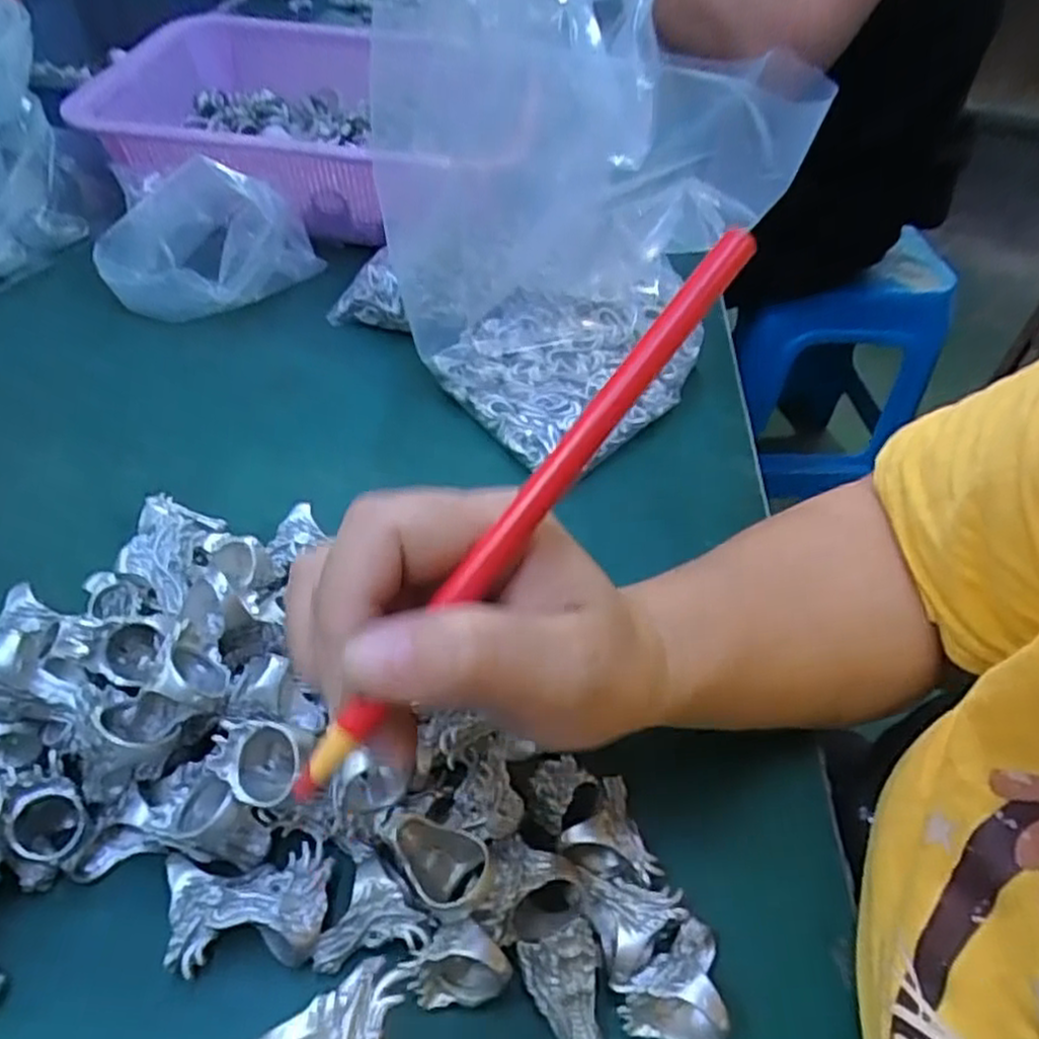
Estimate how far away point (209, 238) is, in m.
0.43
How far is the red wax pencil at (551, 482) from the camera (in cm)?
18.1
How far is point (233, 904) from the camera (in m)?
0.23
